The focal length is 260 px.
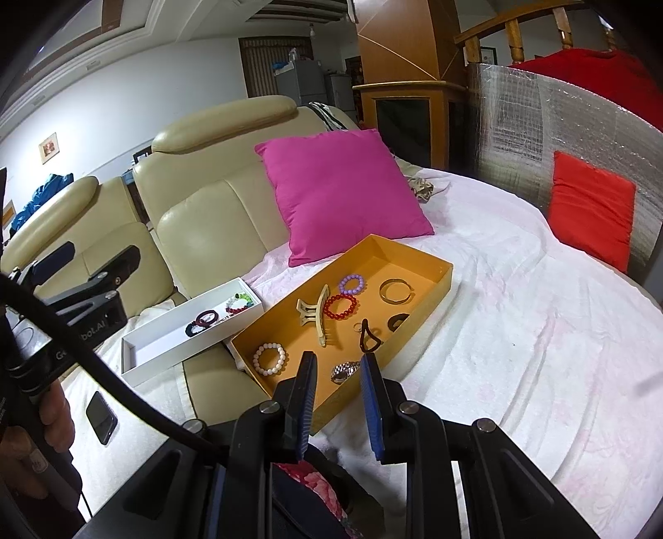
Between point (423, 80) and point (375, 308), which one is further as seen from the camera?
point (423, 80)

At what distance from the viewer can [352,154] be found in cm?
58.8

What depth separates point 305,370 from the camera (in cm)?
10.5

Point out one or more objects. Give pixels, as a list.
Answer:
- orange box [431,286]
- white tray [137,365]
- multicolour bracelet [239,304]

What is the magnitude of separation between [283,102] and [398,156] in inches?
22.34

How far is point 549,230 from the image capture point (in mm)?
554

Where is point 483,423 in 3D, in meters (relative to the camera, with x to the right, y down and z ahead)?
(0.048, 0.043, 0.065)

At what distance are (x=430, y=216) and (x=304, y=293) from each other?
48.6cm

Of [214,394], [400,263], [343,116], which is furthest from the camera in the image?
[343,116]

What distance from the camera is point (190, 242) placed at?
56.3cm

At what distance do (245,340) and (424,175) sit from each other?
76.2cm

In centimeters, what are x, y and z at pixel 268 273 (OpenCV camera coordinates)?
(-16.0, -4.3, 59.4)

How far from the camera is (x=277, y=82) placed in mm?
3329

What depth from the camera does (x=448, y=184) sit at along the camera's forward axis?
702mm

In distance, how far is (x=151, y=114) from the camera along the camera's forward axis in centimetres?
228.3

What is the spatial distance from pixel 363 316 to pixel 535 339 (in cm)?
32.1

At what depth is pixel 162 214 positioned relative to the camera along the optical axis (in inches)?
22.54

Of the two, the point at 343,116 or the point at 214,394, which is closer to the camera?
the point at 214,394
